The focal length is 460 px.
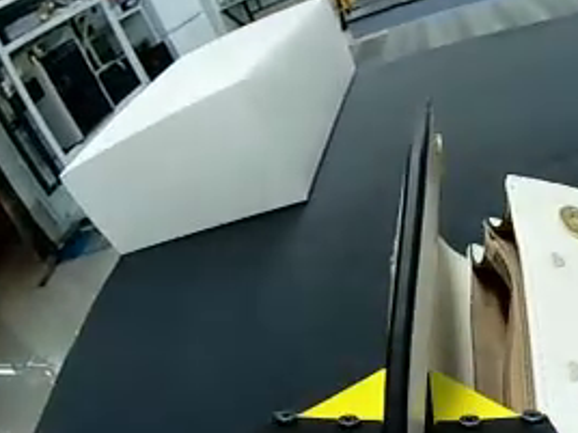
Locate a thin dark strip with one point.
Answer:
(415, 242)

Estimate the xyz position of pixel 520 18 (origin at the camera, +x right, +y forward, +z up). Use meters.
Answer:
(0.376, 0.650, 0.344)

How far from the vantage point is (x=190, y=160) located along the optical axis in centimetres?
49.3

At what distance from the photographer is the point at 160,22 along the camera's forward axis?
434.8 centimetres

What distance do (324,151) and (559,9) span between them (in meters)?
0.484

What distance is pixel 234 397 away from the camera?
325 mm

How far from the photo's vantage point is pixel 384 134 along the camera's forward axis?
529 millimetres

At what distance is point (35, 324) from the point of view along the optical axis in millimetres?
2798

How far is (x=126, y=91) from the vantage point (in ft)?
12.126

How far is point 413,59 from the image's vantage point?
2.290 ft

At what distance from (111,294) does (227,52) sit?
1.181 feet

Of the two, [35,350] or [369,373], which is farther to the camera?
[35,350]

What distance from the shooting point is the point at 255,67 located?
45.3cm

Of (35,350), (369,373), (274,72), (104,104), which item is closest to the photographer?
(369,373)

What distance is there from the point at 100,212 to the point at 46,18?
375.0 cm

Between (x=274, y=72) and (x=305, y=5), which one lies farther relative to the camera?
(x=305, y=5)

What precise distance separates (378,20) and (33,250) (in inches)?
135.34

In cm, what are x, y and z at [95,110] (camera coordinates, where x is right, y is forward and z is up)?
(-161.5, 343.6, 82.7)
